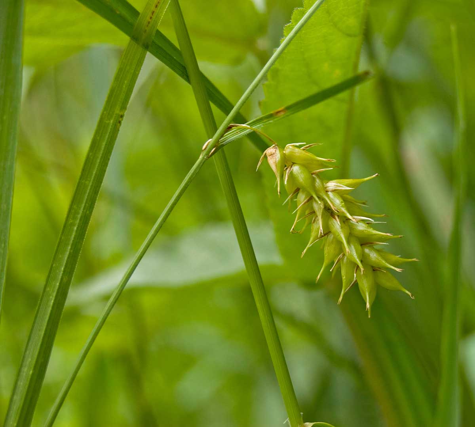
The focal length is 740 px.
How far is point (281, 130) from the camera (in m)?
0.128
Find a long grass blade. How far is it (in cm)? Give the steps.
Location: (295, 107)
Edge pixels: (219, 141), (370, 74)
Span in pixels = √((370 - 219)² + (141 - 74)²) = 165 px
True span ≈ 2.2 cm
Depth = focal length × true span / span in pixels = 740 × 2.2 / 165 = 9.9 cm
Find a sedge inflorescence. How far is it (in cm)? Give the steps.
Location: (335, 221)
Edge pixels: (274, 144), (413, 298)
Span in pixels = √((413 - 274)² + (298 - 144)²) = 207 px
True span ≈ 2.6 cm
Depth = focal length × true span / span in pixels = 740 × 2.6 / 207 = 9.3 cm
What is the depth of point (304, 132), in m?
0.128
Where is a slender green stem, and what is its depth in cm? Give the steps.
Location: (120, 287)
Edge pixels: (44, 424), (200, 158)
Span in pixels = √((200 - 44)² + (424 - 158)²) = 308 px
True span ≈ 3.7 cm
Depth = focal length × true span / span in pixels = 740 × 3.7 / 308 = 8.9 cm
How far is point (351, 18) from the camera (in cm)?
11.0
